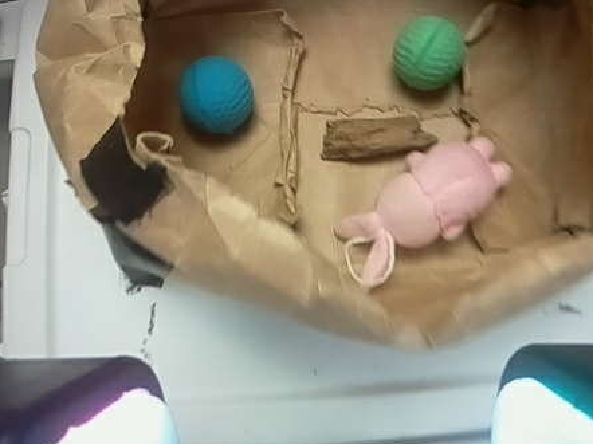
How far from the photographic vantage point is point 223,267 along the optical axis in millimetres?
139

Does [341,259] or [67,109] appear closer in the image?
[67,109]

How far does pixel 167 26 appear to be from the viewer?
0.27m

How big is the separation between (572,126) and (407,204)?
10.9 centimetres

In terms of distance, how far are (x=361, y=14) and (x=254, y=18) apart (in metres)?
0.07

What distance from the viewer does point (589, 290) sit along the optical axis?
0.24 m

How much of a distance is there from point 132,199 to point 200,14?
0.17 meters

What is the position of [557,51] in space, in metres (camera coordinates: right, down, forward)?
(0.152, -0.100, 0.246)

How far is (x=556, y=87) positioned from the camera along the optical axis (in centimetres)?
24.7

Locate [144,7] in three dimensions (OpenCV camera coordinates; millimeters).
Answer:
(-87, -123, 253)

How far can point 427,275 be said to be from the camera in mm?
238

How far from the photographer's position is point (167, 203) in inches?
5.63

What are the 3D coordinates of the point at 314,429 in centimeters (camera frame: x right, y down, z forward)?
(0.9, 11.2, 23.5)

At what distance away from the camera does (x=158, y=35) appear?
269mm

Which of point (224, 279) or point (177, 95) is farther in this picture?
point (177, 95)

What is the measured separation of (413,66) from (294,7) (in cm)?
8.9

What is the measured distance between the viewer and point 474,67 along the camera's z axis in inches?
10.24

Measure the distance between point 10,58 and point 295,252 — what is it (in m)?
0.27

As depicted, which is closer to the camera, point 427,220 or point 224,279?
point 224,279

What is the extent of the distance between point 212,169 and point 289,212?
51mm

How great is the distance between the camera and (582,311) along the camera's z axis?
0.778 feet
